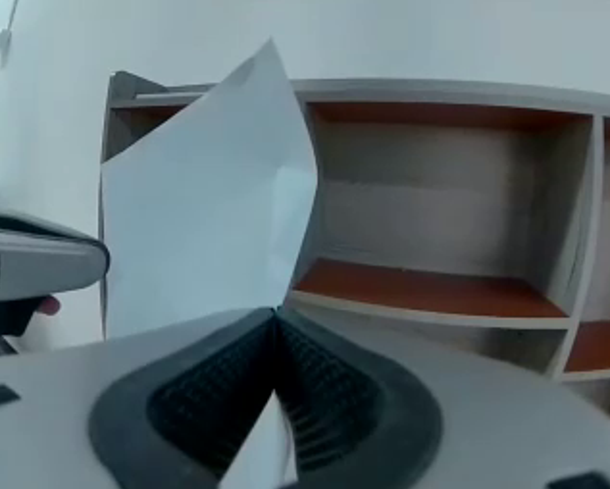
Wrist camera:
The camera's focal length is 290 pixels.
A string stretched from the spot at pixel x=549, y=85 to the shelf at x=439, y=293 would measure 13 inches.
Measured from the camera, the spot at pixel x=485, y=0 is 11 inches away.
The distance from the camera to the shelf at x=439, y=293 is 13 inches.
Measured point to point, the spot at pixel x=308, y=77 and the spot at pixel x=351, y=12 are 5 inches apart.
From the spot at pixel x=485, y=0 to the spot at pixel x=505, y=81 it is 5 inches.
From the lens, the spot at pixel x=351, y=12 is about 13 inches away.
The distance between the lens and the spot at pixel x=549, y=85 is 12 inches.
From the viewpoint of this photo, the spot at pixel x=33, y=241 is 5 inches away.
